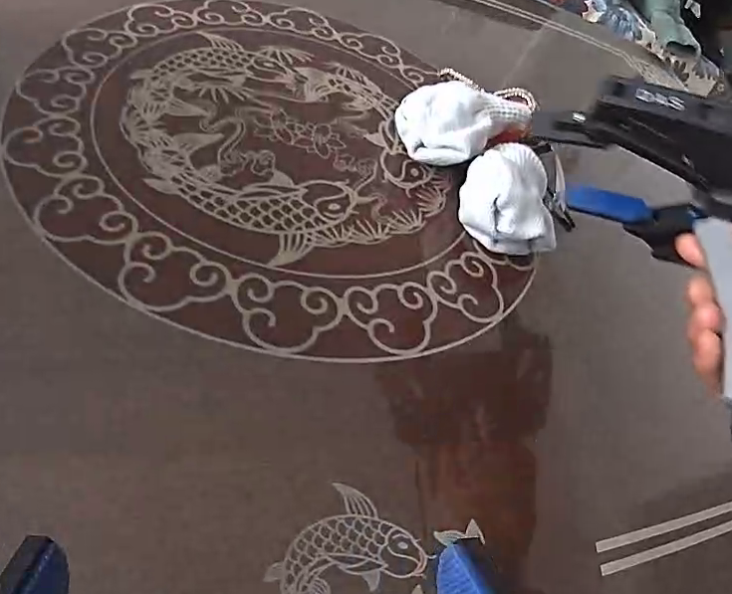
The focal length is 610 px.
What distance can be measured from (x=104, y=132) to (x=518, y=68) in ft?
1.348

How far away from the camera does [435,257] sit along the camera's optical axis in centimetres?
36.7

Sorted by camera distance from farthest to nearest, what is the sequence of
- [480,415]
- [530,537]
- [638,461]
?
[638,461] → [480,415] → [530,537]

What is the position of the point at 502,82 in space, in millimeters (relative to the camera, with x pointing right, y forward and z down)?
(131, 537, -200)

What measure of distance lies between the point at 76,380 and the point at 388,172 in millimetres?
237

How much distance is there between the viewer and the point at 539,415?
1.097 feet

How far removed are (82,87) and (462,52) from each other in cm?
34.5

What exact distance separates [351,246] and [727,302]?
20.2 centimetres

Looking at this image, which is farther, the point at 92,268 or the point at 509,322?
the point at 509,322

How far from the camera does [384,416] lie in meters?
0.294

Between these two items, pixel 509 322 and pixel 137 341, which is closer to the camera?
pixel 137 341

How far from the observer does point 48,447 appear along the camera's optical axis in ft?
0.728

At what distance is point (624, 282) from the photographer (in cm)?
44.1

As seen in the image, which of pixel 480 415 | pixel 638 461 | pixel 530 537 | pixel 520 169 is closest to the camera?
pixel 530 537

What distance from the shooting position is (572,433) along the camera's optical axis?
1.109ft

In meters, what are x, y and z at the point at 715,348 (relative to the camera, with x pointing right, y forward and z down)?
(0.171, 0.262, 0.018)

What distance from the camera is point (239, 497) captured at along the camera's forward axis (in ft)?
0.800

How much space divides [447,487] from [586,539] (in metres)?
0.093

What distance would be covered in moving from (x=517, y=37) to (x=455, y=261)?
14.85 inches

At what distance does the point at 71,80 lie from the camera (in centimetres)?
34.2

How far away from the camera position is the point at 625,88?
26.7cm

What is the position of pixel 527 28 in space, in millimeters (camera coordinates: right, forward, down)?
(196, 647, -311)

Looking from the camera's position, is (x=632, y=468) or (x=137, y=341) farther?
(x=632, y=468)
